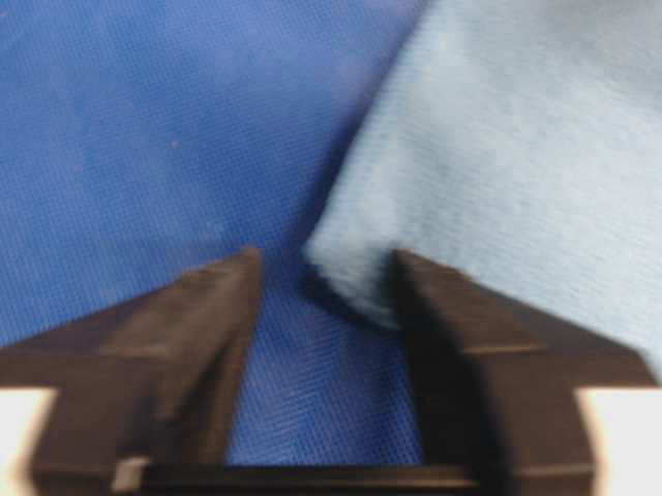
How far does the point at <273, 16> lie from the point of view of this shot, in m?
Somewhere near 0.15m.
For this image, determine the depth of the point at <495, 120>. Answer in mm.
It's roughly 161mm from the lens.
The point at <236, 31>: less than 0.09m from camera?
nope
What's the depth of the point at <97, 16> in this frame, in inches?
About 6in.
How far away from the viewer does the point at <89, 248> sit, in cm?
I'd say 13cm.
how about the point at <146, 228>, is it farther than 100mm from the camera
yep
